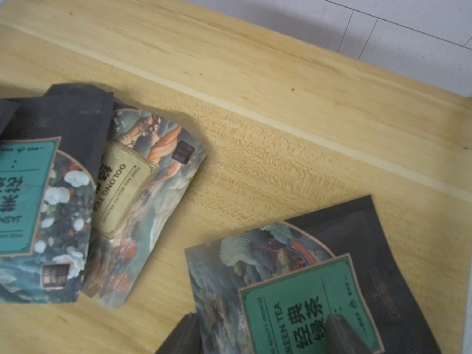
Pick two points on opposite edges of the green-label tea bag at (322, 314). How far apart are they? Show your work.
Physical size ≈ 8.8 cm
Edges: (203, 349), (409, 290)
Apparent size = √((409 − 203)² + (349 − 290)²) = 214 px
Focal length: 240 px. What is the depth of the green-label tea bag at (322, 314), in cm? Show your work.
Depth = focal length × physical size / apparent size = 240 × 8.8 / 214 = 9.9 cm
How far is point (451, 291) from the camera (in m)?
0.106
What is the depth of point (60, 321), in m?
0.098
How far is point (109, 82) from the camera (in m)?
0.134
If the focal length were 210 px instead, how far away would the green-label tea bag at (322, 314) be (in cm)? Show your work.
Depth = focal length × physical size / apparent size = 210 × 8.8 / 214 = 8.6 cm
